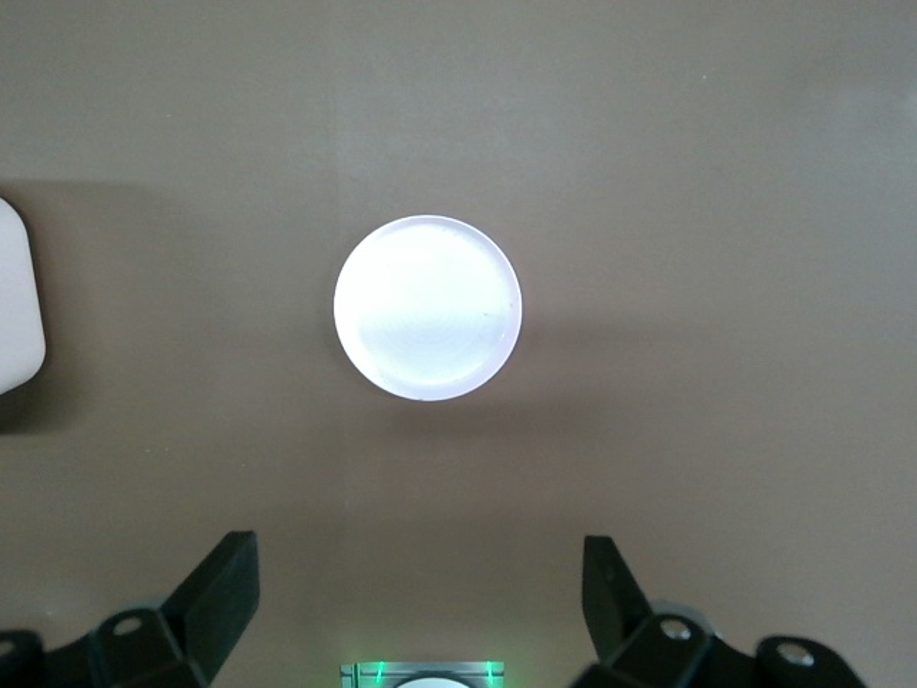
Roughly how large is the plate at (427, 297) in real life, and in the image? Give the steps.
Physical size: about 18.4 cm
Opposite edges: (334, 308), (520, 308)
Size in the image = 520 - 334 = 186 px
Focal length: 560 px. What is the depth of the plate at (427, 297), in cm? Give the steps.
Distance from the camera = focal length * physical size / size in the image = 560 * 18.4 / 186 = 55.4 cm
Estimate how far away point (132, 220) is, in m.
0.543
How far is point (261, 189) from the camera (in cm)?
53.8
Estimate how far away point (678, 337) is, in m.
0.573
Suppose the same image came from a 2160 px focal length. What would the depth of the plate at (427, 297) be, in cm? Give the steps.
Distance from the camera = focal length * physical size / size in the image = 2160 * 18.4 / 186 = 213.7 cm
